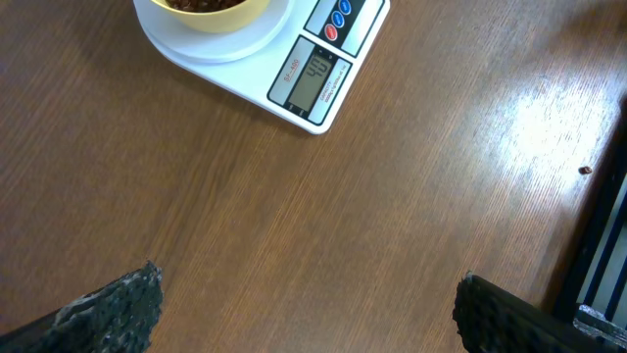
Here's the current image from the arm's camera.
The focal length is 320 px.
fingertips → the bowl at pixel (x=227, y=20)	9 in
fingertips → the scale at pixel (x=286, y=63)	9 in
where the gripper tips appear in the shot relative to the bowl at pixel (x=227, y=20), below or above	below
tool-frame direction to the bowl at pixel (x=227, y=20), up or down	up
